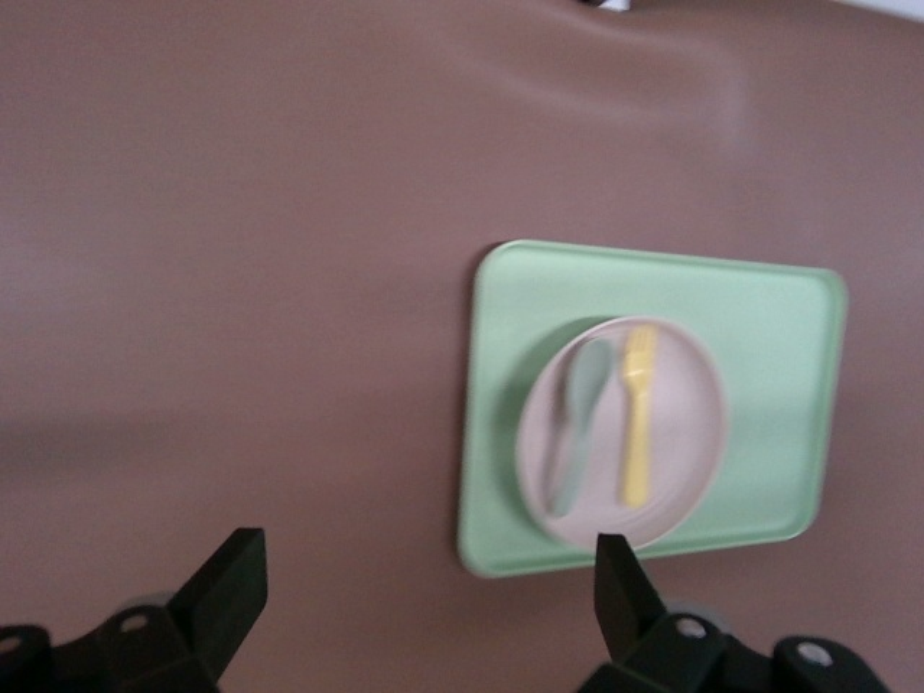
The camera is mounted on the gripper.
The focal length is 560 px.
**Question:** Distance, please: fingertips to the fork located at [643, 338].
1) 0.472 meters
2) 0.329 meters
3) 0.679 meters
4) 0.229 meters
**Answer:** 2

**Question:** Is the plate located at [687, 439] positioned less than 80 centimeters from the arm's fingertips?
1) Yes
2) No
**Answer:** 1

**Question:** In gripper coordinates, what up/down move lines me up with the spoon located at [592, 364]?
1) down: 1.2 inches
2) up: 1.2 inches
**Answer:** 2

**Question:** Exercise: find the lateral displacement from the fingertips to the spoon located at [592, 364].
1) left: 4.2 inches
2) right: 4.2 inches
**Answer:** 2

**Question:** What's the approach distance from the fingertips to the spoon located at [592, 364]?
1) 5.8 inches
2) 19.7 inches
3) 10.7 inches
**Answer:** 3

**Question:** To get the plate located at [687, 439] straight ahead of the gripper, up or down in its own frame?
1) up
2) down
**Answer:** 2

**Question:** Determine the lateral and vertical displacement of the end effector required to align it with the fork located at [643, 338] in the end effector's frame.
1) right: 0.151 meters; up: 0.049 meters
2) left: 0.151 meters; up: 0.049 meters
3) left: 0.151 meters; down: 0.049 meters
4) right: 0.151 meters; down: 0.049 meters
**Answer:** 1

